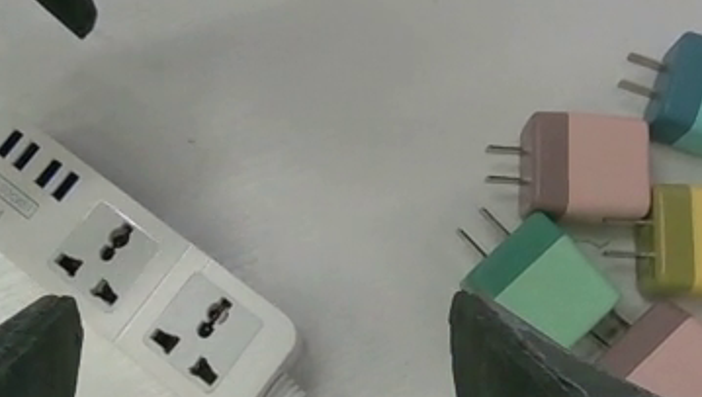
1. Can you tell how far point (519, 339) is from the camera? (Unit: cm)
11.9 centimetres.
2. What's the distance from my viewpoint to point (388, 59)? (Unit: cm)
37.7 centimetres.
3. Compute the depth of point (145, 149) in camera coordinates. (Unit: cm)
36.4 centimetres.
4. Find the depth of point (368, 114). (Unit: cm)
37.0 centimetres.
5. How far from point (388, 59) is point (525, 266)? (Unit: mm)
112 millimetres.
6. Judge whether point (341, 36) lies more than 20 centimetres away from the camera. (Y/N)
Y.
